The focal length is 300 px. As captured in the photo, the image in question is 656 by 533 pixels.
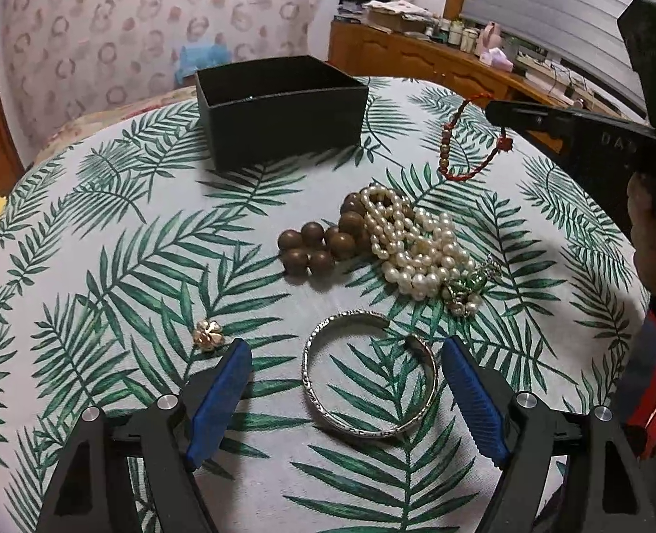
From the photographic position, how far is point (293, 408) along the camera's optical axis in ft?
0.382

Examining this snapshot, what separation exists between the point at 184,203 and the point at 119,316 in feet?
0.300

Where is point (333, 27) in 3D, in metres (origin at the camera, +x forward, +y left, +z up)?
(1.696, -0.008, 1.799)

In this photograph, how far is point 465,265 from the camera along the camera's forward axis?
156 millimetres

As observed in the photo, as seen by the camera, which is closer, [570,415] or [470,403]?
[570,415]

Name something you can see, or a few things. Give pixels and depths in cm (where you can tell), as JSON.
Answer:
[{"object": "red cord bracelet", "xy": [468, 141]}, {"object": "bench", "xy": [108, 235], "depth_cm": 16.6}, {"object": "stiff silver bangle", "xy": [370, 373]}, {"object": "black box", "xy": [281, 110], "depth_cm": 19.0}]

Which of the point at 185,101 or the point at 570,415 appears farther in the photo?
the point at 185,101

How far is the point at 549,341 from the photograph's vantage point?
0.460 ft

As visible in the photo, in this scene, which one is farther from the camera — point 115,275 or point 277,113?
point 277,113

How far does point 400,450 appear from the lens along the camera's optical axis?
0.106 meters

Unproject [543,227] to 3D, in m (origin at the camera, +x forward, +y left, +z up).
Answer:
(0.207, -0.187, 0.034)

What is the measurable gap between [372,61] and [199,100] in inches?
71.68

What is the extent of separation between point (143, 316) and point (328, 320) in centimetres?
9.9

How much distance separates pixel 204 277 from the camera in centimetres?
15.4

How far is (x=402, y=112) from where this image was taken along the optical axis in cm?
31.1

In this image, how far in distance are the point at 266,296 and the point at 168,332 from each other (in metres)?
0.055

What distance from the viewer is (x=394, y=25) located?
4.199 ft

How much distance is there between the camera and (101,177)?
0.676ft
